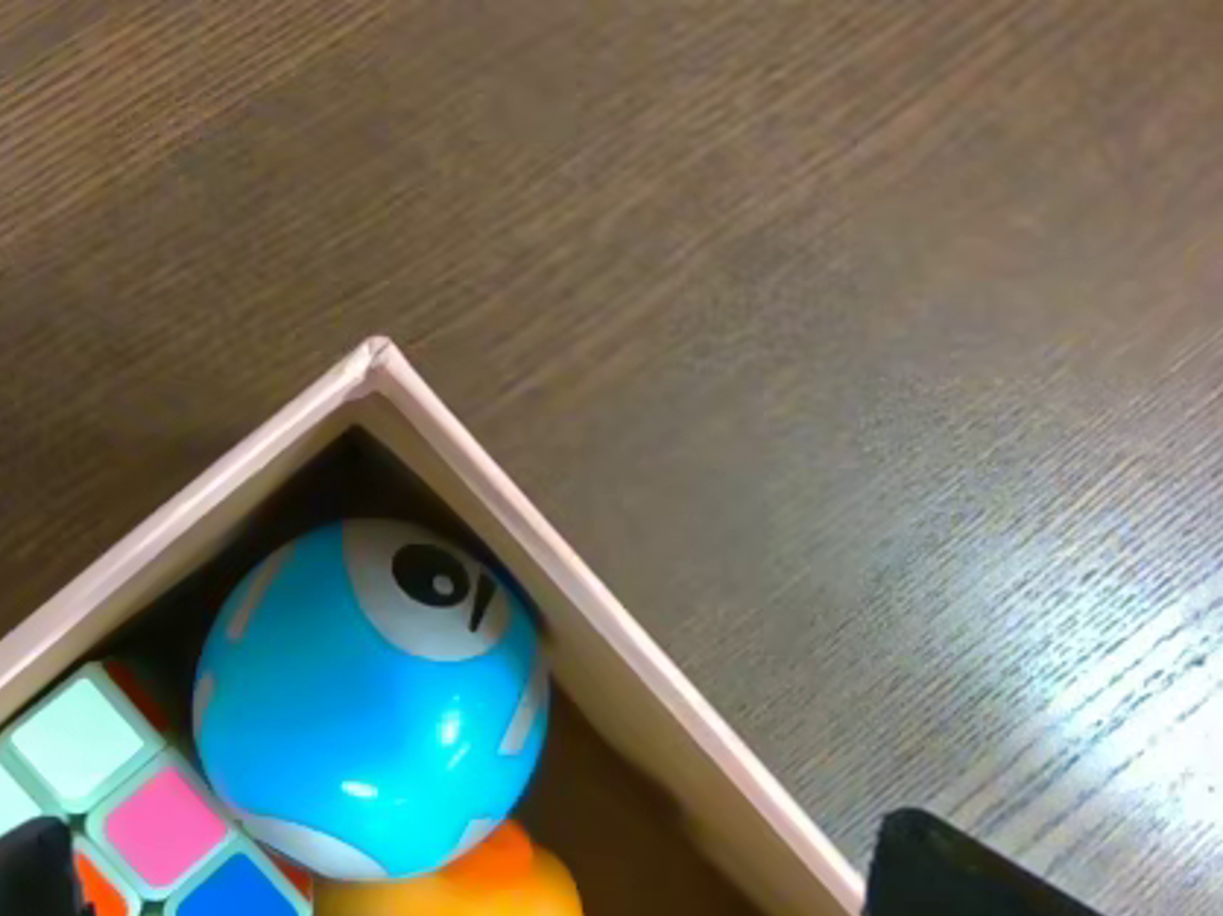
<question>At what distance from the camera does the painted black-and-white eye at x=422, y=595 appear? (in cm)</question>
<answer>14.5 cm or so.</answer>
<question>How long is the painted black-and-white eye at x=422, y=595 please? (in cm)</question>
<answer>I'd guess 2.7 cm.</answer>
